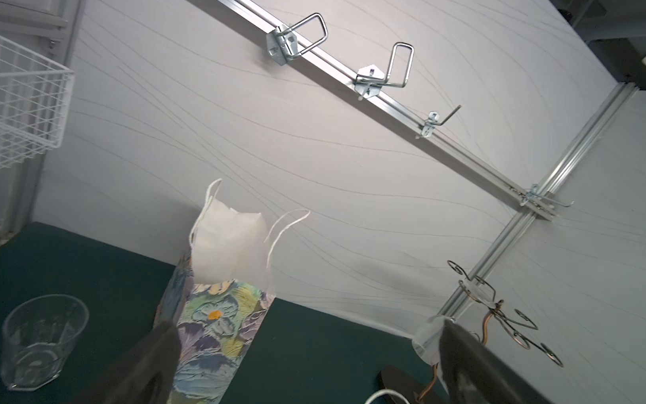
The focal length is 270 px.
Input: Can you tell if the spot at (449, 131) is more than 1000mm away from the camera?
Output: No.
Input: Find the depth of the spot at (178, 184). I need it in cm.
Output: It's 57.4cm away.
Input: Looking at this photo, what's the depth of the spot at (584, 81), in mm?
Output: Around 718mm.
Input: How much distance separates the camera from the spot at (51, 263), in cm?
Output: 48.2cm or so.
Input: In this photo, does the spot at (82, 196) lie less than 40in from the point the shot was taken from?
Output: Yes.
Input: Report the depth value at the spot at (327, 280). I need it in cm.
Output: Depth: 79.9cm.
